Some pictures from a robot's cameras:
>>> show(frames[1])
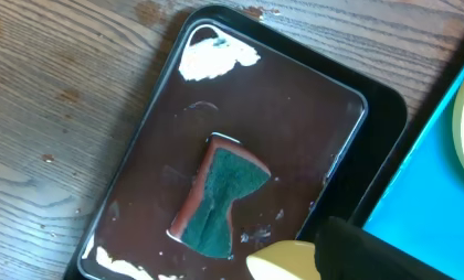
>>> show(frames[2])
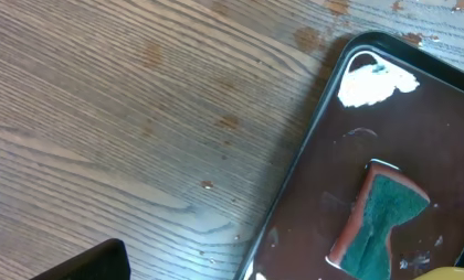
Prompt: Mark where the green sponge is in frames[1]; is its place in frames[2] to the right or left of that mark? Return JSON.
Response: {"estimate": "right"}

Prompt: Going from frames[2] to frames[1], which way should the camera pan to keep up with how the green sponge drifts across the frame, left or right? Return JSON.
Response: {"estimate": "left"}

